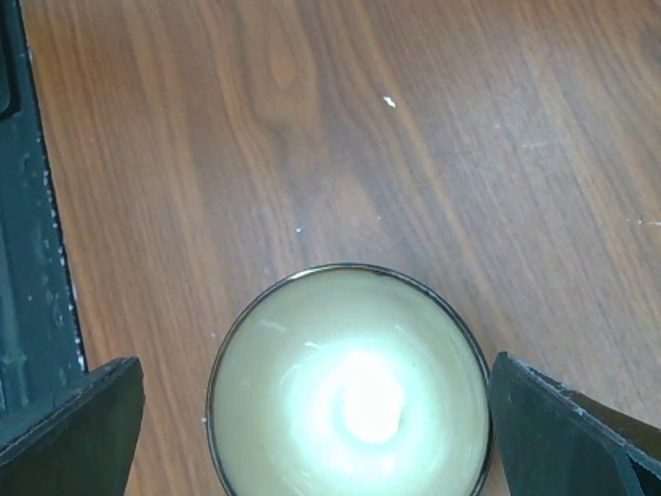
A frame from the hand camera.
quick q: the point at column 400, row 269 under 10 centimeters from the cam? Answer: No
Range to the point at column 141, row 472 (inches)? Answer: 14.1 inches or so.
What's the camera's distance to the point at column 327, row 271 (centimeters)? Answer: Roughly 28.4 centimeters from the viewpoint.
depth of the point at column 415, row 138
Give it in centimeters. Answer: That's 35.3 centimeters.
